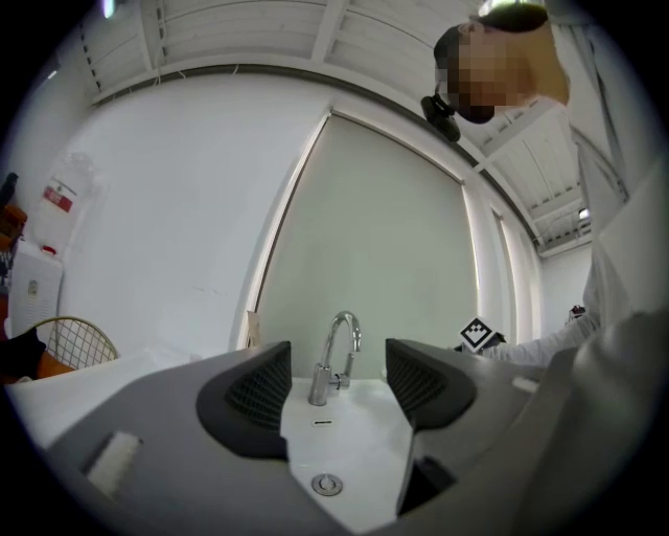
Input: Is it the surface at column 344, row 324 or the surface at column 198, row 240 that's farther from the camera?
Output: the surface at column 344, row 324
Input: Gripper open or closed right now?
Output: Open, with a gap between the fingers.
Input: For the surface at column 434, row 172 and the surface at column 315, row 305, how much farther from the camera is the first, in cm?
Output: 62.3 centimeters
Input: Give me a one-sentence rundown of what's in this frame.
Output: A fisheye wrist view looks between two dark ribbed gripper fingers at a white sink with a chrome faucet, with a frosted panel behind it and a person in light clothing on the right.
